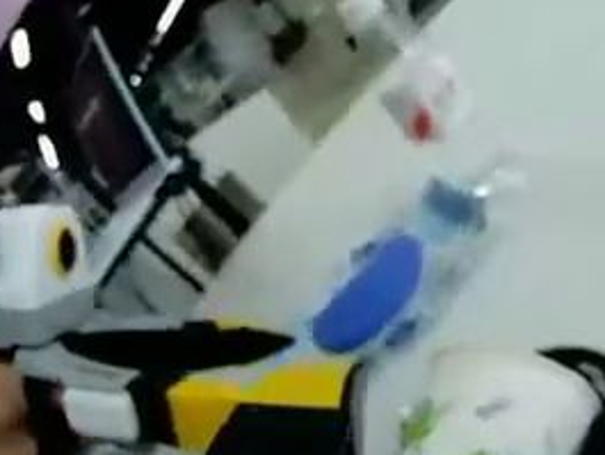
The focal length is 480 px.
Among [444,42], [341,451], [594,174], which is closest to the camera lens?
[341,451]

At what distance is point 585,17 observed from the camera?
0.426 m

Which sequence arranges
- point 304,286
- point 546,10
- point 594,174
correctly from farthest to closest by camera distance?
point 546,10 → point 304,286 → point 594,174

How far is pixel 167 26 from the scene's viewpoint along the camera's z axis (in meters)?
5.141

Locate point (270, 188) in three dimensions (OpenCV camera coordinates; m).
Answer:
(-0.148, -0.171, 2.220)

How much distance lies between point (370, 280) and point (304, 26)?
516.2cm

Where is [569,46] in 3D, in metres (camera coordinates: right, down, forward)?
(0.261, -0.181, 0.405)

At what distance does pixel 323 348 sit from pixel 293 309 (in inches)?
3.78

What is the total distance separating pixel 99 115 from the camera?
0.792m

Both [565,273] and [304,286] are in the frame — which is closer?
[565,273]

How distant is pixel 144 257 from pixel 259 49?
412.1 cm

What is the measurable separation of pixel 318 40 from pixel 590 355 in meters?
5.246

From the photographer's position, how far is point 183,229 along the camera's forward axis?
2.046 m

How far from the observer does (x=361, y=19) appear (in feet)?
0.981

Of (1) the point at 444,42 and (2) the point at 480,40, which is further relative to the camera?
(1) the point at 444,42

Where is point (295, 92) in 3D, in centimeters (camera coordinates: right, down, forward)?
(-11.3, -144.1, 517.2)

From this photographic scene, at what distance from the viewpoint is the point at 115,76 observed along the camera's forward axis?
67.0 centimetres

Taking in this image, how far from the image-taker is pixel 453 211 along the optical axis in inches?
12.99

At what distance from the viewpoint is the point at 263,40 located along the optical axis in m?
5.175

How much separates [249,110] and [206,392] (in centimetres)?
211.7

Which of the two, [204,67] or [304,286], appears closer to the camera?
[304,286]

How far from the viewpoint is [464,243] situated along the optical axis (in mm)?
308

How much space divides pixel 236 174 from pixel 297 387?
2.090 metres
